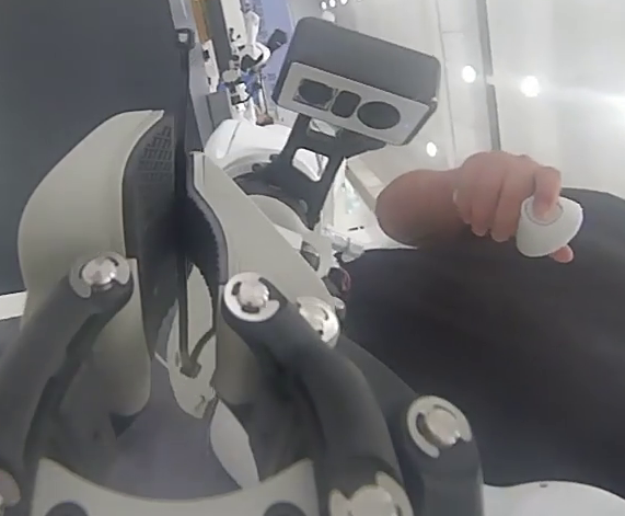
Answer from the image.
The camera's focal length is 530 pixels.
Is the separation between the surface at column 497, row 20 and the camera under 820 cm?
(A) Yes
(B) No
A

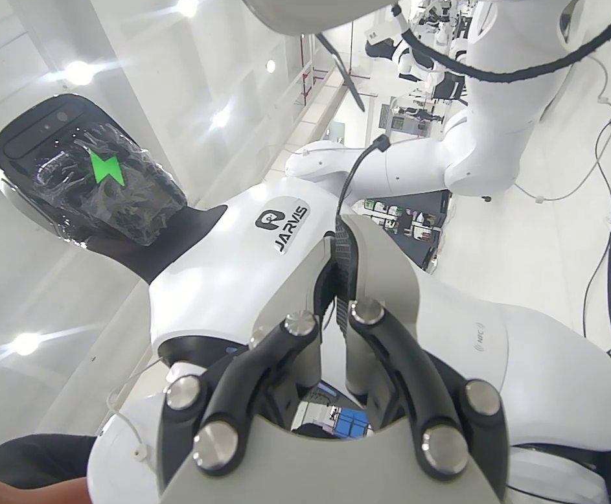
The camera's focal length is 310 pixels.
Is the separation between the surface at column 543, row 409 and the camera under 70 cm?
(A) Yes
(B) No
A

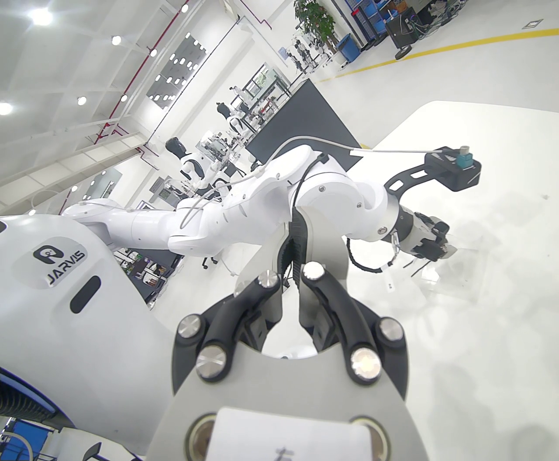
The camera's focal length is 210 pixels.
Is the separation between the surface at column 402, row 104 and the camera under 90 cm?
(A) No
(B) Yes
A

